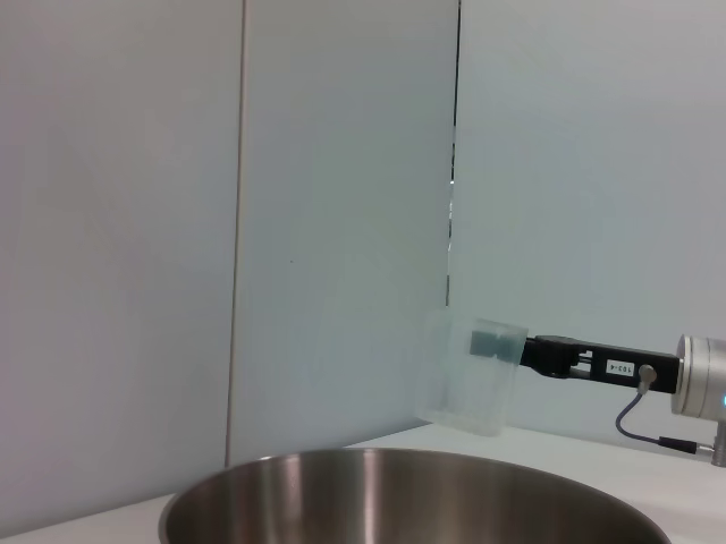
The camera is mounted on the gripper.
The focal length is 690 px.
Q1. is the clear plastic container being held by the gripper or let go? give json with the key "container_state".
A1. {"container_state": "held"}

Q2. What is the distance between the camera and the bowl seen at (407, 499), in inches? Answer in a sentence.
A2. From the lens, the bowl seen at (407, 499) is about 15.7 inches away.

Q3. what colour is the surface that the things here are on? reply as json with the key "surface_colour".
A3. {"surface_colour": "white"}

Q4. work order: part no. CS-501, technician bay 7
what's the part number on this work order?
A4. CS-501

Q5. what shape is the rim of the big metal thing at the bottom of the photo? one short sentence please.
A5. its rim is round and curved.

